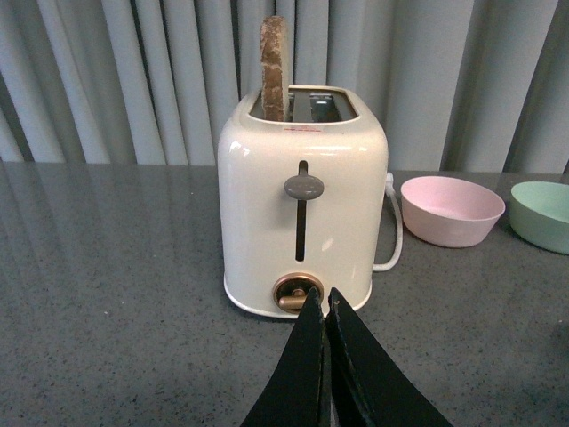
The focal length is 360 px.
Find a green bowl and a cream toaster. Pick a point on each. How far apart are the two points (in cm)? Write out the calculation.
Green bowl: at (526, 213), depth: about 39.7 cm
Cream toaster: at (303, 178), depth: about 20.8 cm
Difference in the image plane: about 26.3 cm
Depth difference = 39.7 - 20.8 = 18.9 cm
Distance = sqrt(difference in the image plane^2 + depth difference^2) = sqrt(26.3^2 + 18.9^2) = 32.4 cm
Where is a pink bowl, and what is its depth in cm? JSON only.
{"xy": [455, 209], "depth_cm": 46.1}
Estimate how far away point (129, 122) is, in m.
0.578
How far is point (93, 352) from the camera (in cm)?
26.6
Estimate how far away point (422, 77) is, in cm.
52.4
